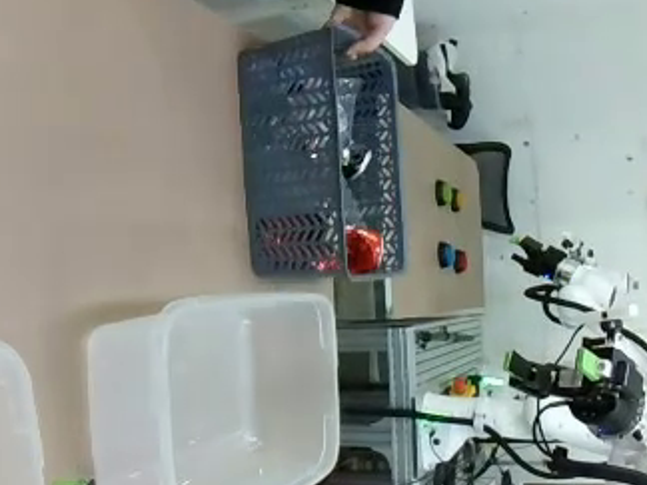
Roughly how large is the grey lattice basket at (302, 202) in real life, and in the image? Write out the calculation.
Actual span ≈ 27.0 cm
Edge pixels: (314, 33), (328, 272)
Span in the image = √((328 - 314)² + (272 - 33)²) = 239 px
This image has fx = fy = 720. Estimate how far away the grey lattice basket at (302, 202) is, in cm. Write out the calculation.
Depth = focal length × actual span / span in the image = 720 × 27.0 / 239 = 81.3 cm
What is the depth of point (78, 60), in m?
0.61
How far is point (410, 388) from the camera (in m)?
1.96
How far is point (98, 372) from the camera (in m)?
0.62
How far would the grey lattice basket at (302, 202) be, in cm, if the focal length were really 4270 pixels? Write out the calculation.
Depth = focal length × actual span / span in the image = 4270 × 27.0 / 239 = 482.4 cm
